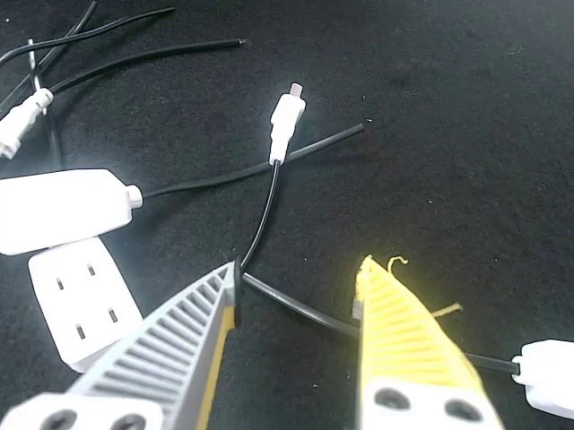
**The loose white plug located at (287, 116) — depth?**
22.8 cm

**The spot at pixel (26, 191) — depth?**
15.7 cm

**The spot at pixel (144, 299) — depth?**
17.8 cm

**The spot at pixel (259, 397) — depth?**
16.6 cm

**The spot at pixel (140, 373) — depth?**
8.1 cm

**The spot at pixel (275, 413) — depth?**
16.4 cm

